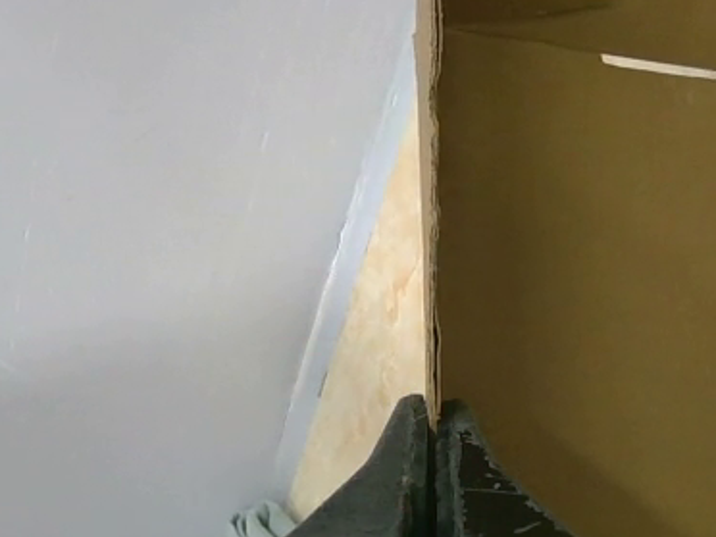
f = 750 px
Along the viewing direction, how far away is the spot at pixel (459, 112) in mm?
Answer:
227 millimeters
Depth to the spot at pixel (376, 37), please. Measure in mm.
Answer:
573 millimeters
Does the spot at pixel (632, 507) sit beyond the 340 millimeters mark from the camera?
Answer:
no
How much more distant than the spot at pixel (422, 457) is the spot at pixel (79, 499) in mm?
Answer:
527 millimeters
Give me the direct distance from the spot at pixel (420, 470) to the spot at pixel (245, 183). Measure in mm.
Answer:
495 millimeters
